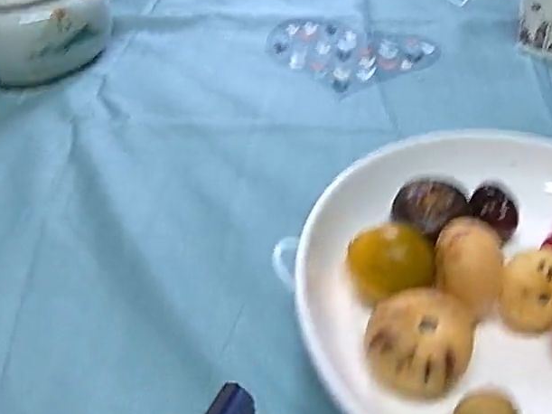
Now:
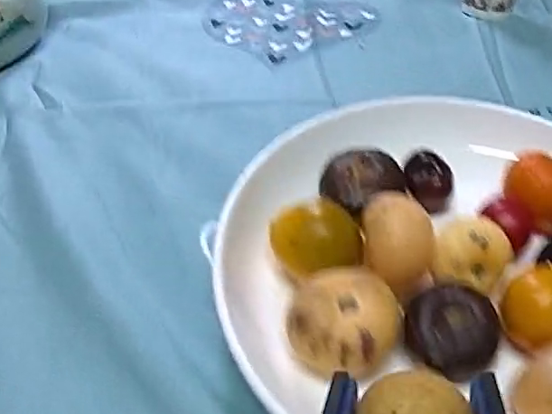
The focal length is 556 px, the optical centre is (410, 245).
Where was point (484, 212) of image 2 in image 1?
[549, 244]
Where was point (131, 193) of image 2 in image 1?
[203, 208]
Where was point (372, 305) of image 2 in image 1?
[450, 327]
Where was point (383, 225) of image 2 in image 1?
[458, 251]
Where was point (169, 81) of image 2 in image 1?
[236, 102]
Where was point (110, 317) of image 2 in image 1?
[184, 326]
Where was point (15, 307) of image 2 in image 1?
[84, 310]
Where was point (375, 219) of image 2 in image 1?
[450, 245]
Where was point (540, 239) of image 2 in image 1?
out of view
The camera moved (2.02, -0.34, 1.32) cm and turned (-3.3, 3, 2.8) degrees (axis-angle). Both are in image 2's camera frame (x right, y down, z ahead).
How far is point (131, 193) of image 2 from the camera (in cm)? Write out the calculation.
Match in image 1: (203, 208)
Lens distortion: too large to triangulate
Depth ≈ 28.7 cm
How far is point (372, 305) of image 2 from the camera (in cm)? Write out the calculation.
Match in image 1: (450, 327)
Lens distortion: small
Corrected for the turn = (450, 327) rotated by (3.3, -3, -2.8) degrees = (424, 293)
Disparity in x = 424 - 372 = 52 px
Pixels from centre = 424 - 410 = 14 px
Depth = (focal length · move right - pixels from centre · move ahead) / disparity = (556 · 2.02 - 14 · 1.32) / 52 = (1123.12 - 18.48) / 52 = 1104.64 / 52 = 21.2 cm
